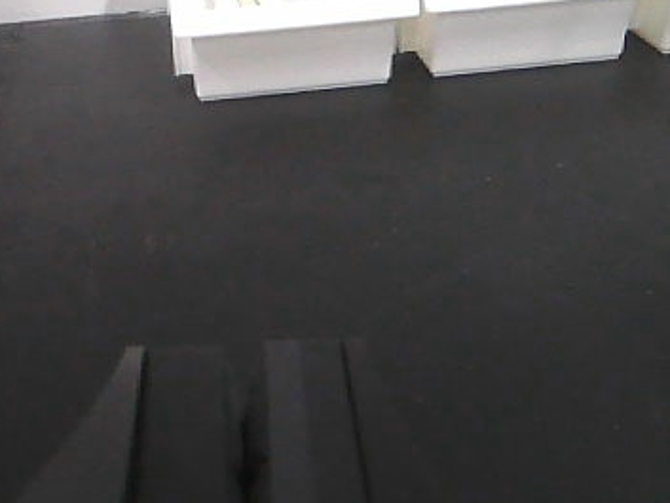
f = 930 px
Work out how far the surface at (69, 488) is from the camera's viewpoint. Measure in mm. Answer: Approx. 86mm.
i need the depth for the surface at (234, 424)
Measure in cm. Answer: Approx. 10cm.
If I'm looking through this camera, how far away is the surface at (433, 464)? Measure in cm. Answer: Approx. 35cm.
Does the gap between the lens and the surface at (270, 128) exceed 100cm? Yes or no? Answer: No.
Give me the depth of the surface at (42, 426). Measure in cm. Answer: Approx. 36cm.
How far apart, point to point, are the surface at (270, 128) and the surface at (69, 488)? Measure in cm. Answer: Approx. 50cm.
